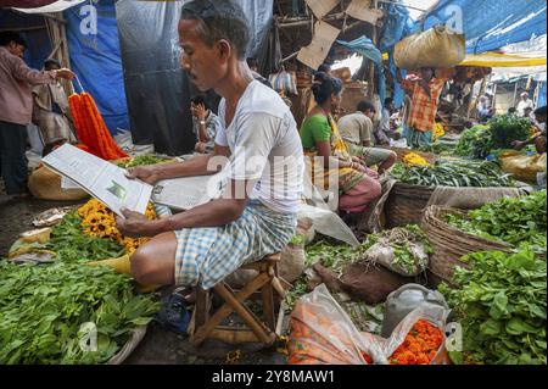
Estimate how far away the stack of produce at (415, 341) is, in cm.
173.6
